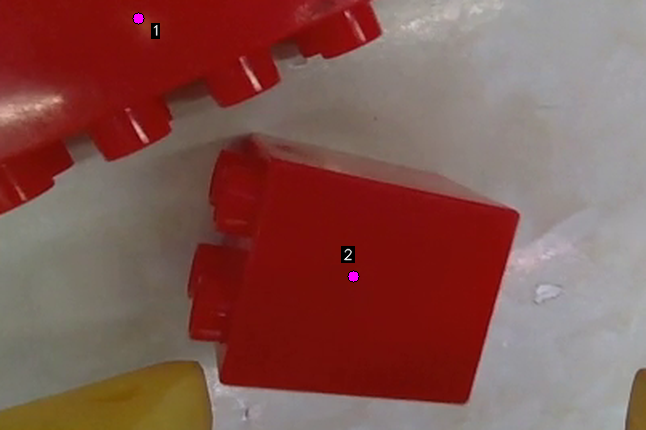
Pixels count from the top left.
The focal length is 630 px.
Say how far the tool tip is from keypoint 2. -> 22mm
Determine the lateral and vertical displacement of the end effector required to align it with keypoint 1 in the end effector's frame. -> 33mm to the left, 55mm up
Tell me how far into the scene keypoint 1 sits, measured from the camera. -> 74mm
